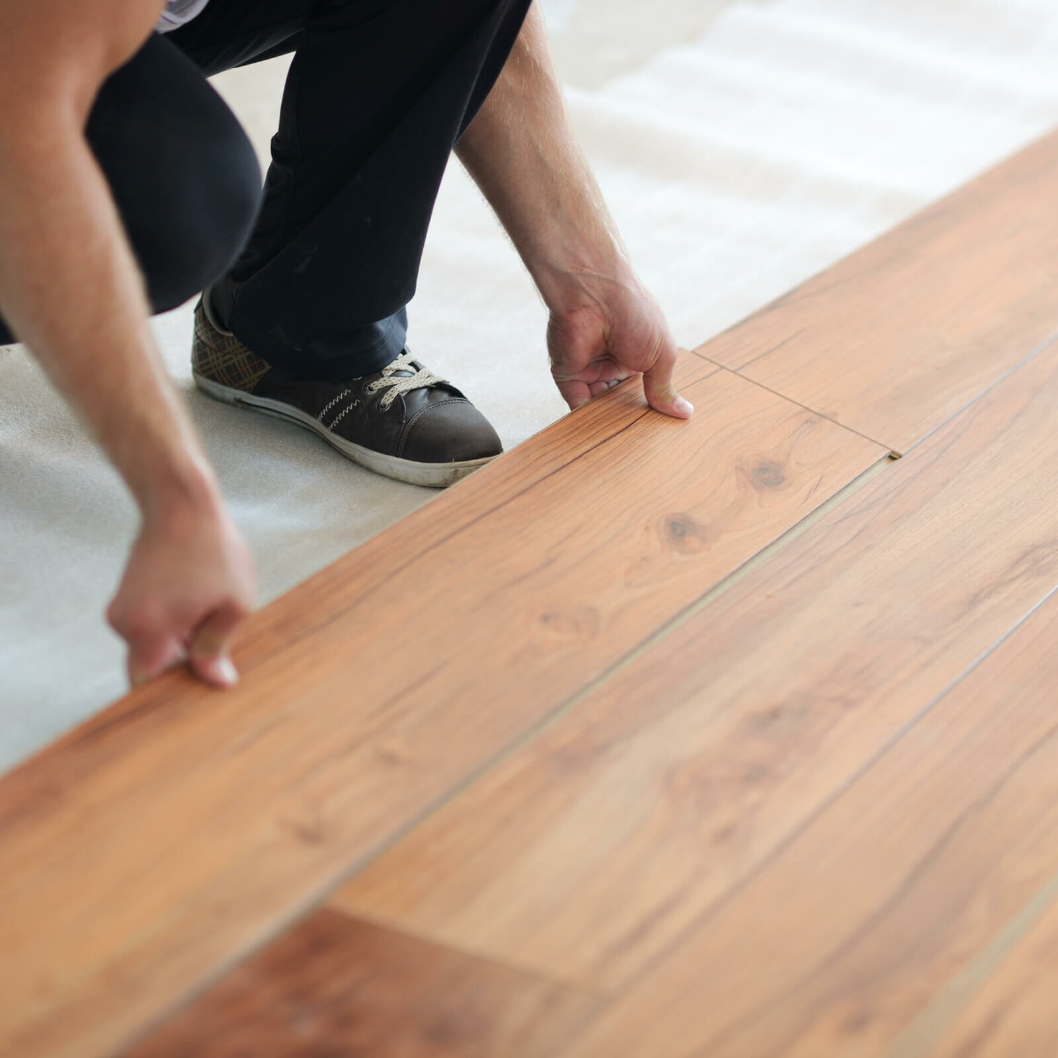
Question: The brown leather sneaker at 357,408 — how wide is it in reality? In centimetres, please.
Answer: 9 centimeters

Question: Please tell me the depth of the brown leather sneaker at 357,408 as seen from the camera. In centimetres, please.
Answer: 139 centimeters

